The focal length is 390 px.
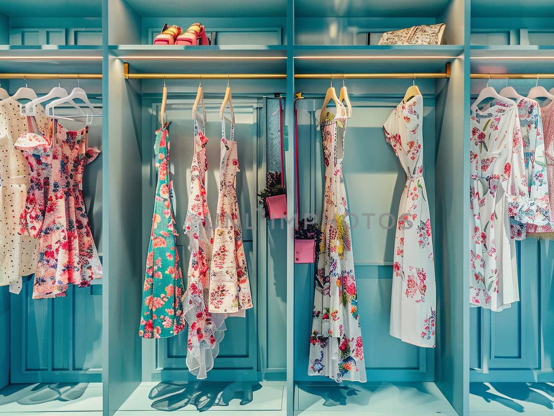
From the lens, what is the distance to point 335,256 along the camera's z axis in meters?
2.03

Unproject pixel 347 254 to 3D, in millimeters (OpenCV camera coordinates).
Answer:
(382, 252, 2049)

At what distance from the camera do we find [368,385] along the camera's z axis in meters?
2.24

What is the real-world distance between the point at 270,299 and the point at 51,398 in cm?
133

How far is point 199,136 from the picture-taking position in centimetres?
205

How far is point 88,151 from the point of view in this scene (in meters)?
2.38

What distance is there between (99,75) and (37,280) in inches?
45.5

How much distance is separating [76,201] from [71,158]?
244 millimetres

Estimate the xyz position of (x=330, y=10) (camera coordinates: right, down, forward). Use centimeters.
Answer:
(31, -114, 225)

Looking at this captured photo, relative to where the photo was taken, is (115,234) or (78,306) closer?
(115,234)

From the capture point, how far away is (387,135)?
7.40 feet

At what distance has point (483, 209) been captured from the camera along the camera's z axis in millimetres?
2033

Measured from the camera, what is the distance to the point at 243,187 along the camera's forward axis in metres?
2.40

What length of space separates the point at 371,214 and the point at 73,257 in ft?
5.58

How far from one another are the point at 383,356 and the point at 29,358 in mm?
2178

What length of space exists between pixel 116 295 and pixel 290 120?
127 cm

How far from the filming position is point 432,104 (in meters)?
2.31

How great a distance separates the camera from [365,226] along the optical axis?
235 centimetres

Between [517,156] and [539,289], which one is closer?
[517,156]

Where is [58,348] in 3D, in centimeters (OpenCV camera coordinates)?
(-134, 87, 247)

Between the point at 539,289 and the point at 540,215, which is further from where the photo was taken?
the point at 539,289
